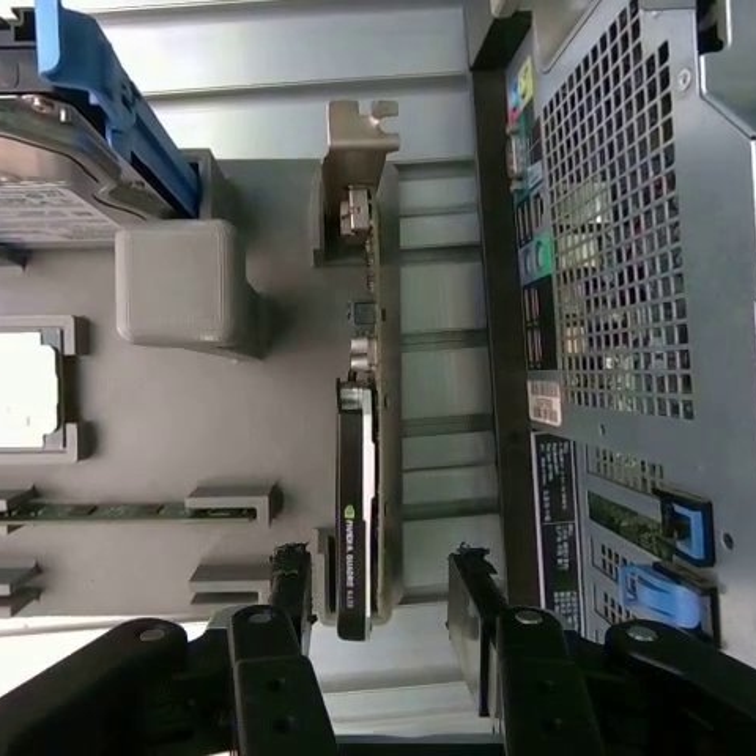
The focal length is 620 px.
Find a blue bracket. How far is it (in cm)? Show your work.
Pixel: (648, 591)
Edges: (617, 581), (701, 610)
Span in pixels = sqrt((701 - 617)**2 + (610 - 581)**2) = 89 px
True span ~ 2.3 cm
Distance from the camera = focal length * true span / span in pixels = 620 * 2.3 / 89 = 16.0 cm
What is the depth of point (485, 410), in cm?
29.2
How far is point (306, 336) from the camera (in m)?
0.283
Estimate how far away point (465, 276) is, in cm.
29.0
